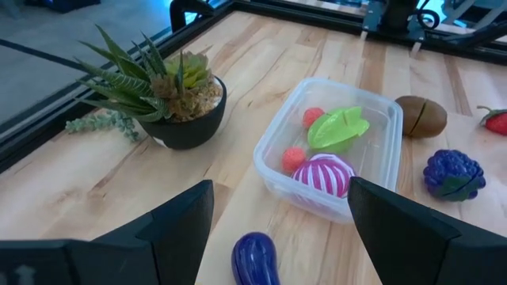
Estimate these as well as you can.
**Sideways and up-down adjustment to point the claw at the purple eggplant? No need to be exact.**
left 1 cm / down 9 cm

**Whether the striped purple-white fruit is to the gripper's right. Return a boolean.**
true

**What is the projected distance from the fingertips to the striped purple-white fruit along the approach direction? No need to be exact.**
approx. 11 cm

